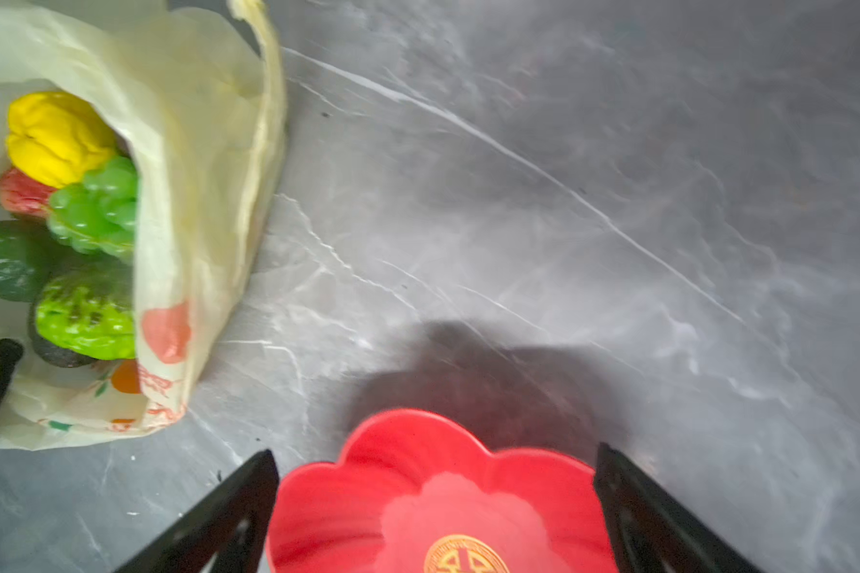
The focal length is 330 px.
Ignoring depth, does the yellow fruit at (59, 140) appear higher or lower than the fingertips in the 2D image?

Higher

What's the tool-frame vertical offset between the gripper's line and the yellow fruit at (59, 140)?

Up by 7.1 cm

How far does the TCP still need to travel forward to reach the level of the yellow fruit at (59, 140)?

16.7 cm

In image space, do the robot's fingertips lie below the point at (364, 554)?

No

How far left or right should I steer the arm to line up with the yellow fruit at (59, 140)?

Left by 24.5 cm

